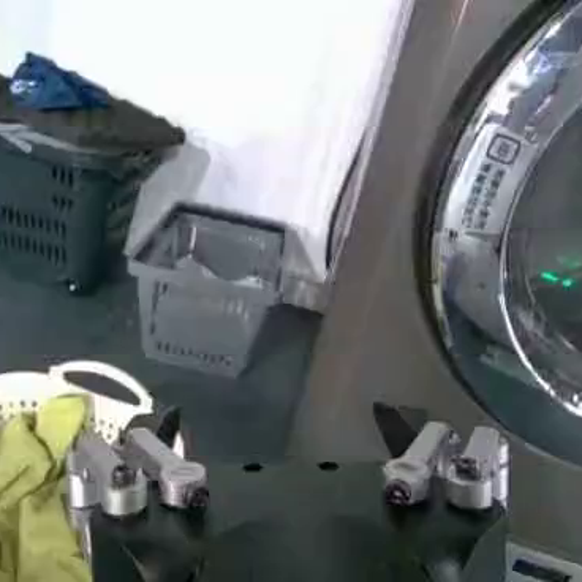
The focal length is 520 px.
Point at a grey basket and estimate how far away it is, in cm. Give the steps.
Location: (207, 321)
Endpoints: (130, 272), (274, 304)
Size in pixels = sqrt((274 - 130)^2 + (304 - 272)^2) = 148 px
True size ≈ 26.9 cm
Distance from the camera = focal length * true size / size in pixels = 520 * 26.9 / 148 = 94.5 cm
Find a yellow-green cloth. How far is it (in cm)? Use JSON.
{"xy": [8, 543], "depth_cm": 57.5}
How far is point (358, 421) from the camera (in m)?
0.660
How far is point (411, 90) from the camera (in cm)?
51.0
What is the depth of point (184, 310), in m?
0.990
